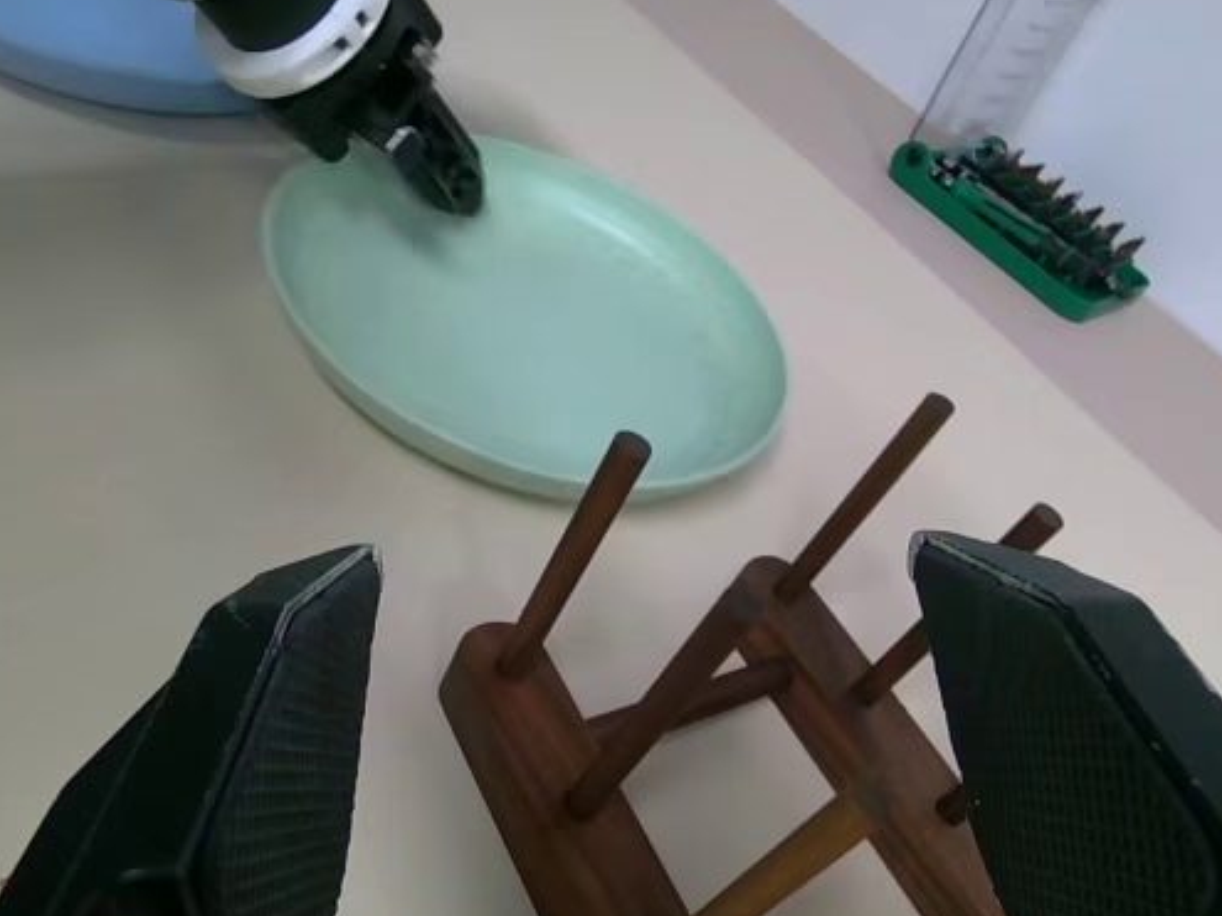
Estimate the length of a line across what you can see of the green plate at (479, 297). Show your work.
Actual size ≈ 19.4 cm
Edge pixels: (272, 194), (767, 441)
Size in pixels = √((767 - 272)² + (441 - 194)²) = 553 px
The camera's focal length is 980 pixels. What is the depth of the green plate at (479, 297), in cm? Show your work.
Depth = focal length · actual size / size in pixels = 980 · 19.4 / 553 = 34.4 cm
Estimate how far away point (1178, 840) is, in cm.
6.1
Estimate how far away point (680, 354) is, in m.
0.378
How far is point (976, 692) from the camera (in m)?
0.089
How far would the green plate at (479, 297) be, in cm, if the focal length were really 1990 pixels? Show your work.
Depth = focal length · actual size / size in pixels = 1990 · 19.4 / 553 = 69.8 cm
